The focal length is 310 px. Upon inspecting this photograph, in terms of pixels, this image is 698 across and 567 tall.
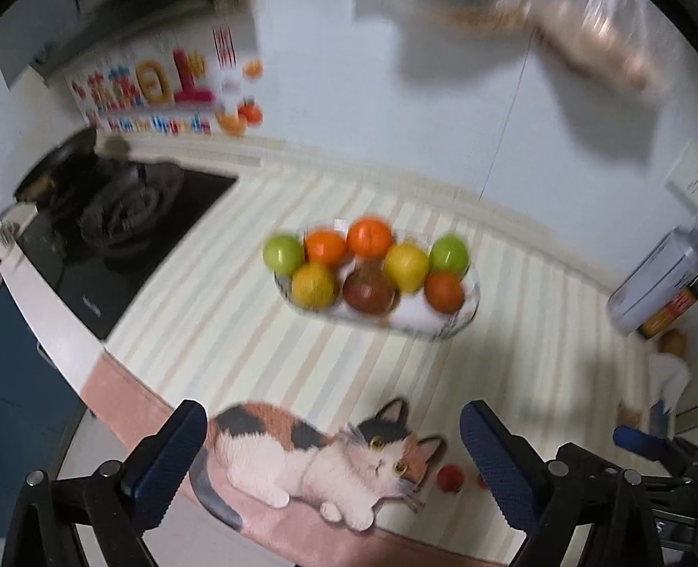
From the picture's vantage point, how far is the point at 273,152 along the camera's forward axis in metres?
0.563

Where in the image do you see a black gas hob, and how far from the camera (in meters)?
[128, 231], 0.450 meters

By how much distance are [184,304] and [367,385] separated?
28.3 cm

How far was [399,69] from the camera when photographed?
35.3cm

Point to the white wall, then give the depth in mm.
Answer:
(355,120), 454 mm

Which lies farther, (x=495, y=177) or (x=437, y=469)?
(x=495, y=177)

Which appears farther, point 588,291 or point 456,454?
point 588,291

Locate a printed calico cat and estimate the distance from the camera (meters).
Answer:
(320, 454), 0.304 meters

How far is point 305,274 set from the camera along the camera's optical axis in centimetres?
36.1

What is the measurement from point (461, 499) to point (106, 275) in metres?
0.646

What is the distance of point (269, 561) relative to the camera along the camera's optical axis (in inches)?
28.32

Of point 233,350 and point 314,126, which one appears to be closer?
point 233,350

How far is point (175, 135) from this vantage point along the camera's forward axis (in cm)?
62.9

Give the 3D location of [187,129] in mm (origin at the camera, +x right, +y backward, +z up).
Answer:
(-374, -600, 378)

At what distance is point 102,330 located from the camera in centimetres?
37.5

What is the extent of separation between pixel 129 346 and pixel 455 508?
1.592 ft

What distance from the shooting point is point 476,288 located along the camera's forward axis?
16.79 inches

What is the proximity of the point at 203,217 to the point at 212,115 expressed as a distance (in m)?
0.244

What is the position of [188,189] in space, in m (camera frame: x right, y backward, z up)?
(-0.319, -0.549, 0.197)

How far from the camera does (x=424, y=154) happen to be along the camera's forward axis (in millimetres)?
456
